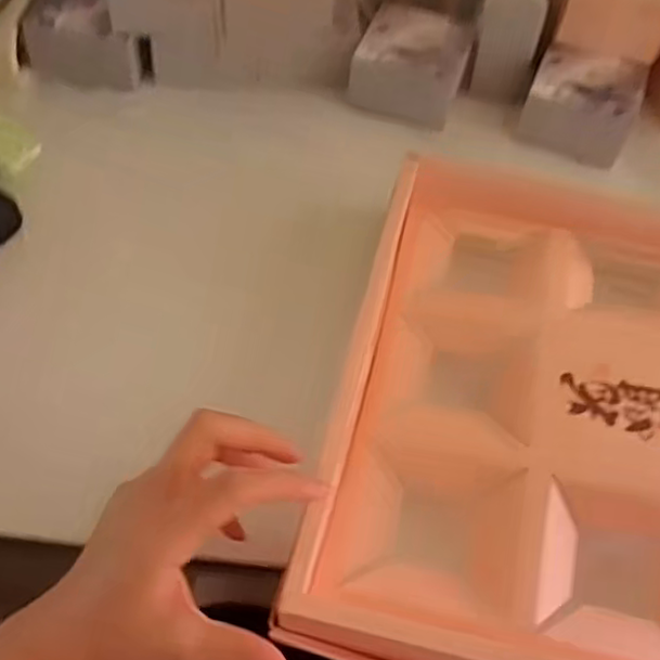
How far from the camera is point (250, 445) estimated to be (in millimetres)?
330

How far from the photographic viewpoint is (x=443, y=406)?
0.406m

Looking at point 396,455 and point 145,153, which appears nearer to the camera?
point 396,455

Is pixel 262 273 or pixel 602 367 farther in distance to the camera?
pixel 262 273

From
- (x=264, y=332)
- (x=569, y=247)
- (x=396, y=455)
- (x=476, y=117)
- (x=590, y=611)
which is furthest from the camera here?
(x=476, y=117)

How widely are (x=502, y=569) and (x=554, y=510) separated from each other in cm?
4.4

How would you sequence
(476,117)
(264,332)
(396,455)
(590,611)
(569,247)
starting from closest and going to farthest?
(590,611), (396,455), (569,247), (264,332), (476,117)

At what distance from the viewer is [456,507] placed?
37.2 centimetres

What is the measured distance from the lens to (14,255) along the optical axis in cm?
50.7

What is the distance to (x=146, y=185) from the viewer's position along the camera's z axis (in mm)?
578

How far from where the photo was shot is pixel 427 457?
0.389 metres

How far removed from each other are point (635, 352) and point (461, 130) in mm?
280

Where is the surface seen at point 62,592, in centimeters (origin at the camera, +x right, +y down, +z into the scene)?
(-12.5, 12.2, 32.1)

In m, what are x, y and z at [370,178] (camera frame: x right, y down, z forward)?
(0.032, -0.120, 0.592)

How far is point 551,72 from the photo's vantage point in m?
0.594

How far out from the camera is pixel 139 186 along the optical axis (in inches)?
22.62

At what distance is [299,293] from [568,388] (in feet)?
0.757

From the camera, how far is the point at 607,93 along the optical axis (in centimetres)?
57.7

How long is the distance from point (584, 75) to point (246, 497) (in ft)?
1.527

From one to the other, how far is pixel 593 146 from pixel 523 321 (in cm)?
22.3

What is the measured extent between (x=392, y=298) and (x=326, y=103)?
241 mm

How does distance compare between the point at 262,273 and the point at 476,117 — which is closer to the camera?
the point at 262,273

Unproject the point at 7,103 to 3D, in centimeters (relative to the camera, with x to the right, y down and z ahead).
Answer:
(-25.1, -17.4, 57.7)
